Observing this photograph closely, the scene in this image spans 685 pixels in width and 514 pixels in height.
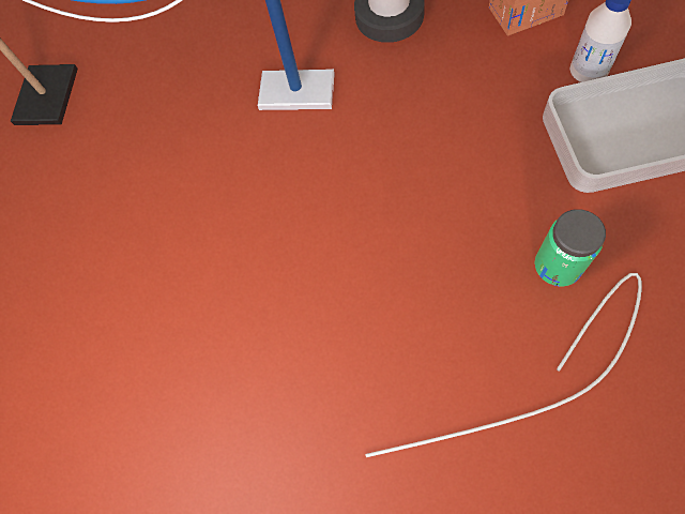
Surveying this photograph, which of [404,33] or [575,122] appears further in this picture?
[404,33]

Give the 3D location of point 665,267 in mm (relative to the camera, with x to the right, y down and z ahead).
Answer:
(421, 13, 758)

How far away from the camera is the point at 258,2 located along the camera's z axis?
1013 millimetres

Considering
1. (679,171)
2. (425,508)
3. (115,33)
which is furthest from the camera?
(115,33)

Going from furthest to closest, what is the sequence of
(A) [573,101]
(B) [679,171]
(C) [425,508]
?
(A) [573,101], (B) [679,171], (C) [425,508]

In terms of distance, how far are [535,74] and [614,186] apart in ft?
0.718

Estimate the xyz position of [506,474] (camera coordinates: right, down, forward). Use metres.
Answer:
(0.192, 0.255, 0.681)

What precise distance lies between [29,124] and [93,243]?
264 mm

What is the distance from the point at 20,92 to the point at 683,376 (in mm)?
1069

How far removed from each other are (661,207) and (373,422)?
48.6 centimetres

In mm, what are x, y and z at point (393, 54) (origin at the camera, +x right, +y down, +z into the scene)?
(82, -328, 939)

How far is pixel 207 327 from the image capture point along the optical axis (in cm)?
79.0

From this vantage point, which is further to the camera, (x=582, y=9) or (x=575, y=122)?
(x=582, y=9)

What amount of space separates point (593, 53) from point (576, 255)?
0.337 metres

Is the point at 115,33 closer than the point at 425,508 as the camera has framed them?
No

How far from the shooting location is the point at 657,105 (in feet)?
2.787

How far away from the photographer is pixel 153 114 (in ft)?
3.087

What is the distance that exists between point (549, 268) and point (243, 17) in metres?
0.665

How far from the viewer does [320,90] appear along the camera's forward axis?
2.975 ft

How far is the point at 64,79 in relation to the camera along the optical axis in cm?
96.9

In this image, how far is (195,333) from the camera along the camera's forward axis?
2.585 ft

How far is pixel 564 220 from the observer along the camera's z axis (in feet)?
2.227

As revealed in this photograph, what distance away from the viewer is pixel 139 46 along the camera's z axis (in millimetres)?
1001
